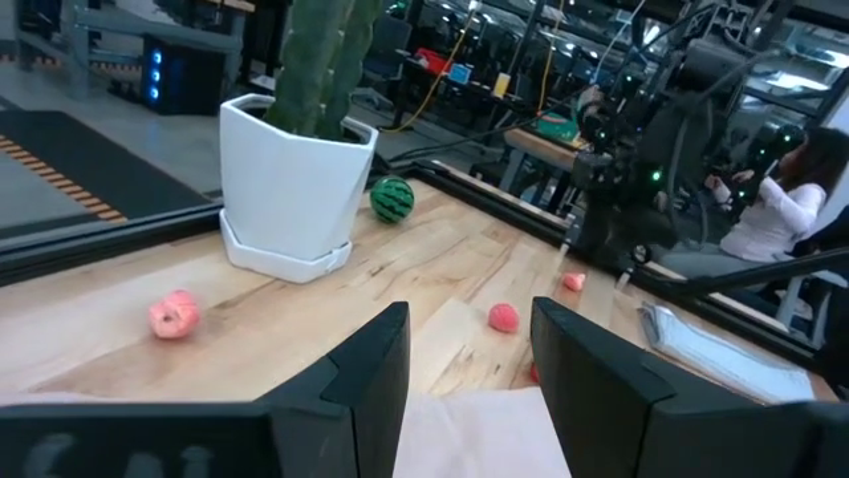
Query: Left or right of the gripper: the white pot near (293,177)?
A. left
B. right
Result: A
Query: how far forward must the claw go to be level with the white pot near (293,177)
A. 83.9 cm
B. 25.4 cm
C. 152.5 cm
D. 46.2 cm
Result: B
